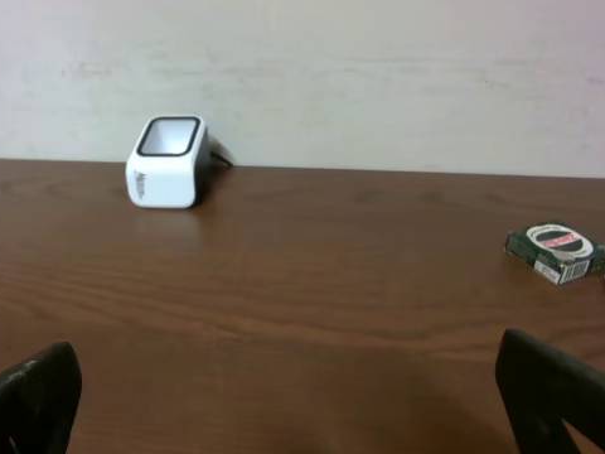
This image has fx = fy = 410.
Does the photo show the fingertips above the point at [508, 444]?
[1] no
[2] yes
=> 2
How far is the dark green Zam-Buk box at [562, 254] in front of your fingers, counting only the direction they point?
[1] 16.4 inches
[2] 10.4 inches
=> 2
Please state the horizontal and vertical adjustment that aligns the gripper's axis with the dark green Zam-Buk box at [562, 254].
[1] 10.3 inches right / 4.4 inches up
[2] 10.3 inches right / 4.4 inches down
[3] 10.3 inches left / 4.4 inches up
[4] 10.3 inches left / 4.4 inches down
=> 2
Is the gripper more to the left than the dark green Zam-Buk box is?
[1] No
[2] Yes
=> 2
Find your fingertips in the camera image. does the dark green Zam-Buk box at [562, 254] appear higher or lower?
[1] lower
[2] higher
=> 2
